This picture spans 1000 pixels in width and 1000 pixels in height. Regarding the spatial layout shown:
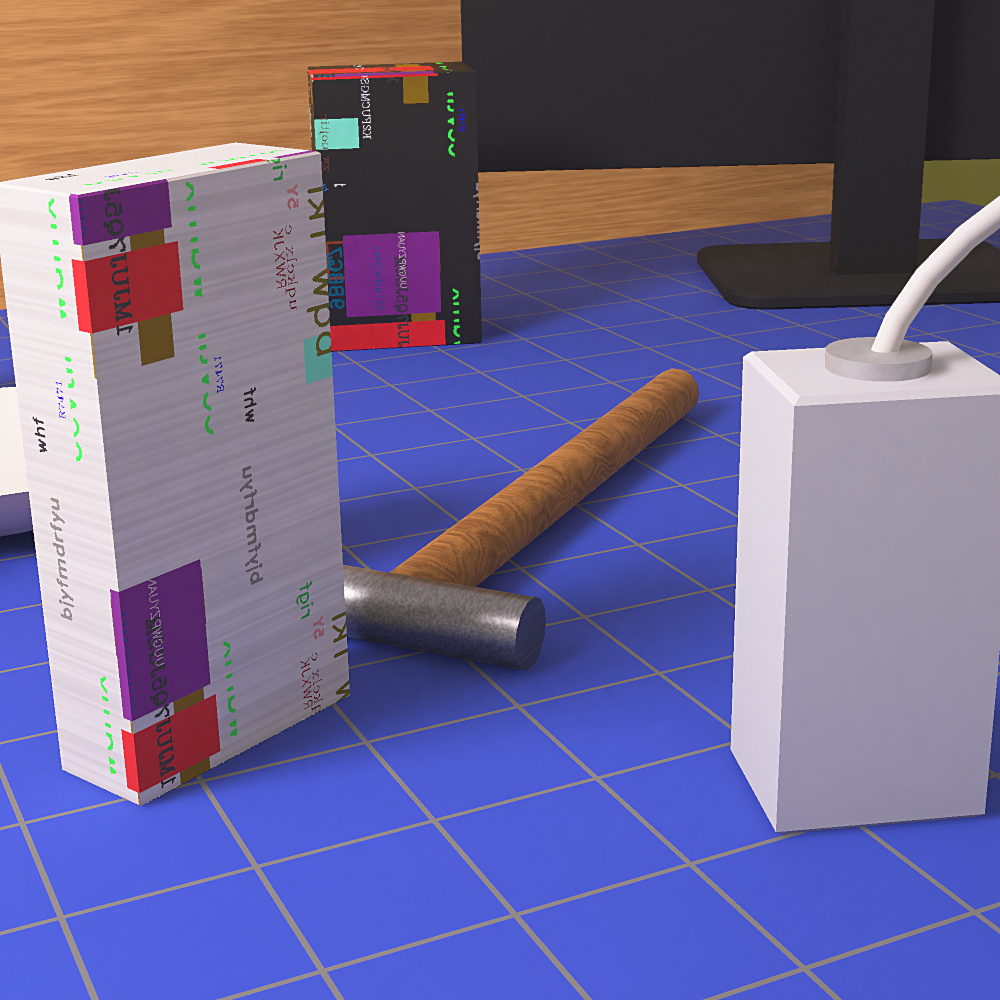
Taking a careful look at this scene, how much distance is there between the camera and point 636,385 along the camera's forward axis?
94.8 centimetres

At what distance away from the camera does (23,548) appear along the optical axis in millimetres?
729

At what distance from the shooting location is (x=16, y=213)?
475 mm

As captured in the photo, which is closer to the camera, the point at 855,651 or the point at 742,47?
the point at 855,651

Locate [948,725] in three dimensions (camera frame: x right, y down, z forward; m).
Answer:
(0.131, 0.066, 0.492)

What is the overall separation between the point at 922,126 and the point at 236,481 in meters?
0.744

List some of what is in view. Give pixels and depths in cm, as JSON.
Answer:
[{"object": "box", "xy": [179, 454], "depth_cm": 50.3}]

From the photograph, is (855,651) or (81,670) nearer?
(855,651)

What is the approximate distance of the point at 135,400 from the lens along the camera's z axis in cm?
48.6

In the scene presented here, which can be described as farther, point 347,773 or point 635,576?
point 635,576

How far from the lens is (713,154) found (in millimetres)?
1153

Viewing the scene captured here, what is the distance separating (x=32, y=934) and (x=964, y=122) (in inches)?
35.69

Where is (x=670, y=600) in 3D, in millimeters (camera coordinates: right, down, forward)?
(67, 39, 663)

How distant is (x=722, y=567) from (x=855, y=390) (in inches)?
9.58

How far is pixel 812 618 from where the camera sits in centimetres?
47.4

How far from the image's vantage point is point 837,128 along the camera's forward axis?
1.144 meters

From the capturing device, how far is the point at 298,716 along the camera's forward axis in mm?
569

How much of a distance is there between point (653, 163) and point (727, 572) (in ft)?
1.744
